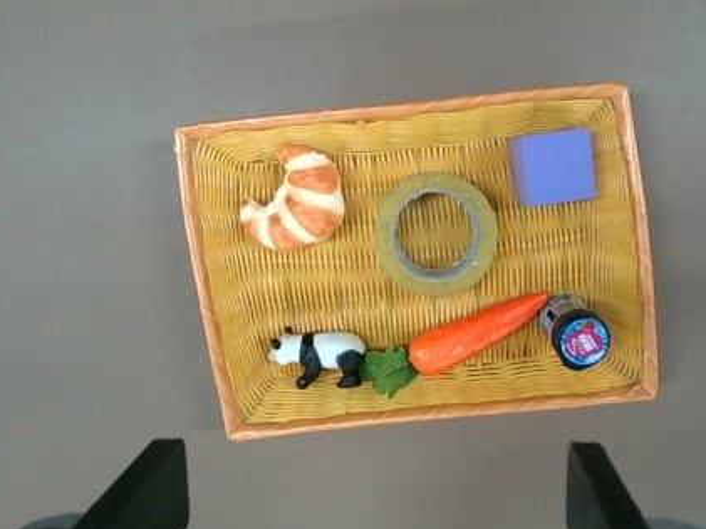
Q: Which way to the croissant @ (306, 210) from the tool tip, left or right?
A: Left.
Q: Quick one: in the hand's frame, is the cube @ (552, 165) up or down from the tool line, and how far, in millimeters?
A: Up: 87 mm.
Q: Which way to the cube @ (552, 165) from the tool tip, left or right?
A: Right.
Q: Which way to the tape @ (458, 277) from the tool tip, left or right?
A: Right.
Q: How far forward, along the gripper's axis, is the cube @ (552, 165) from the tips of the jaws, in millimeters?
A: Approximately 405 mm.
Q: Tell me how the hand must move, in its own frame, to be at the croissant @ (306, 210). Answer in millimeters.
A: Left: 90 mm / up: 48 mm / forward: 418 mm.
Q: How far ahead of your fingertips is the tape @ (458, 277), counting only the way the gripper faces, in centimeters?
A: Approximately 42.1 cm.
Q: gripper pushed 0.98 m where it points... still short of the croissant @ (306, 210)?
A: No.
